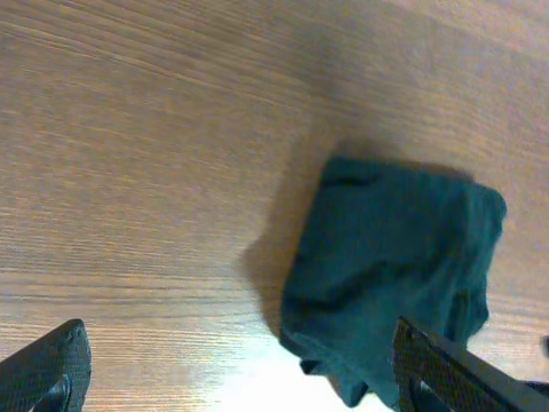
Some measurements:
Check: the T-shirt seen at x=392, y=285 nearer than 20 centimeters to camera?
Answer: no
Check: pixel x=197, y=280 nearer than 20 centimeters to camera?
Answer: no
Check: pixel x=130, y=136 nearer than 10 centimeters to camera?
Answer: no
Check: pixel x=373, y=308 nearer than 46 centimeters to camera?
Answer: yes
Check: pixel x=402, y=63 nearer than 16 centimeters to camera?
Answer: no
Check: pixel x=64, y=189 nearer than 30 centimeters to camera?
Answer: yes
